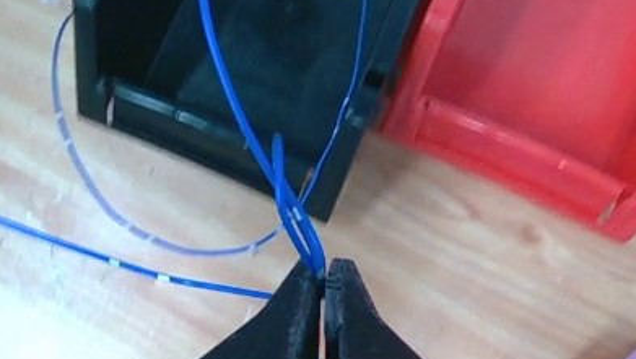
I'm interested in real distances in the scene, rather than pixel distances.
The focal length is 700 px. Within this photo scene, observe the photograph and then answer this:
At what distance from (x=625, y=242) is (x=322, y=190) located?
15.3 cm

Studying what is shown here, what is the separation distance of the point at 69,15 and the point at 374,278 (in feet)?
0.642

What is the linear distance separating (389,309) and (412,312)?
0.011 m

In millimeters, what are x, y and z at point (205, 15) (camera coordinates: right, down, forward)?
(-50, -74, 319)

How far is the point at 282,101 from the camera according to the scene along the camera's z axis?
13.29 inches

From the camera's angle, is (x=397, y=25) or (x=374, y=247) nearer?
(x=397, y=25)

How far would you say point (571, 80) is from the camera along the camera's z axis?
334 mm

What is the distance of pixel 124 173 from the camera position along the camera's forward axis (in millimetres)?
340

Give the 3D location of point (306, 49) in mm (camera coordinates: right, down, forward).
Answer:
(-5, -63, 339)

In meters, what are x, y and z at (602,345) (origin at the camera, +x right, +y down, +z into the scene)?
(0.136, 0.079, 0.325)

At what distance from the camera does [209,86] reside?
339 millimetres

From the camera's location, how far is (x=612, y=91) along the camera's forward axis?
33.3 cm

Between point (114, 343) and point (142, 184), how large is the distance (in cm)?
7.6

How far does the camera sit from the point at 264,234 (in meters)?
0.335

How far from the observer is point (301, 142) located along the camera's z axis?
1.100ft

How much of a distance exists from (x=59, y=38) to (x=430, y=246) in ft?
0.676

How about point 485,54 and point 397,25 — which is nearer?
point 397,25

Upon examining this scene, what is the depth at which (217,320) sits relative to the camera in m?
0.333

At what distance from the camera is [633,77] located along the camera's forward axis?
333 millimetres

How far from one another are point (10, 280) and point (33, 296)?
1.3 cm

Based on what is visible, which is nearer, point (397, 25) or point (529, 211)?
point (397, 25)
